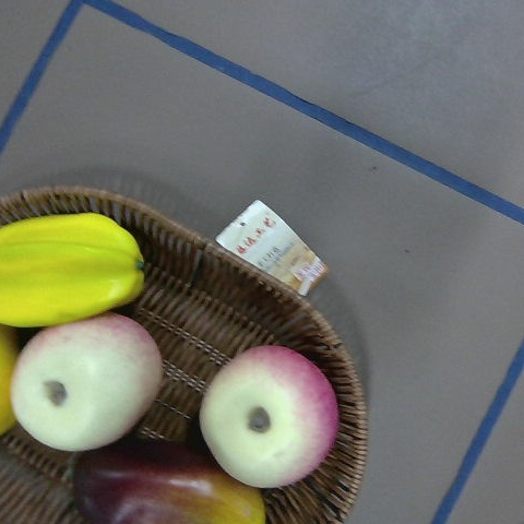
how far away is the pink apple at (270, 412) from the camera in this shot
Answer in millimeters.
about 272 millimeters

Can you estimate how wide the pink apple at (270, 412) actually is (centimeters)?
about 7.6 centimeters

